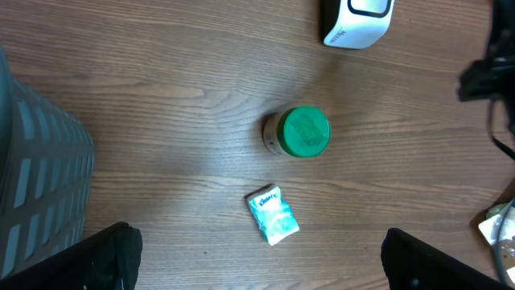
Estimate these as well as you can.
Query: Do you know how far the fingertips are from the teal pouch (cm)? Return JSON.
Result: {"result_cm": 28.0}
